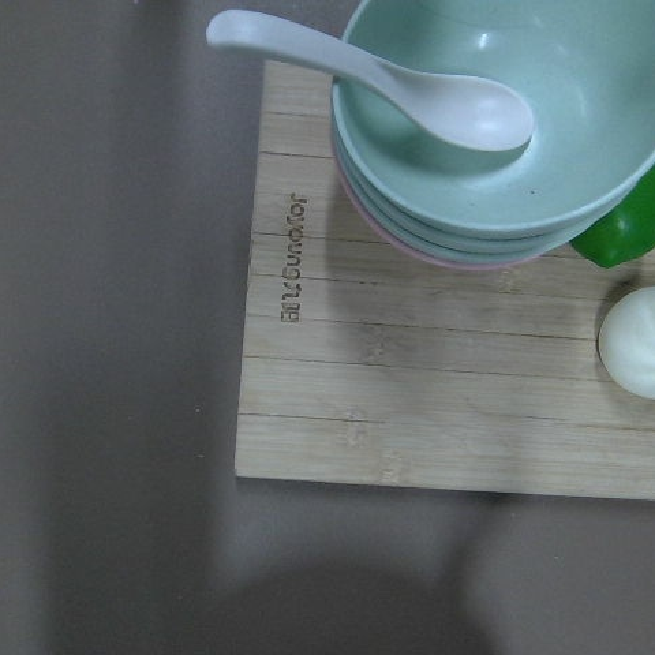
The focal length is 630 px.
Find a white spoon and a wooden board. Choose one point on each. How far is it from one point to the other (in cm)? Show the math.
White spoon: at (471, 112), depth ≈ 28.8 cm
Wooden board: at (416, 374), depth ≈ 34.5 cm
Offset across the image ≈ 12.5 cm
Depth offset = 34.5 - 28.8 = 5.7 cm
Straight-line distance = √(offset across the image² + depth offset²) = √(12.5² + 5.7²) = 13.7 cm
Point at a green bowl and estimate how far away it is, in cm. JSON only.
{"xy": [599, 67], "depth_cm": 27.6}
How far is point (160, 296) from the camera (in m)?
0.352
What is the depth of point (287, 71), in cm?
35.2
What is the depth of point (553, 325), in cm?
35.1
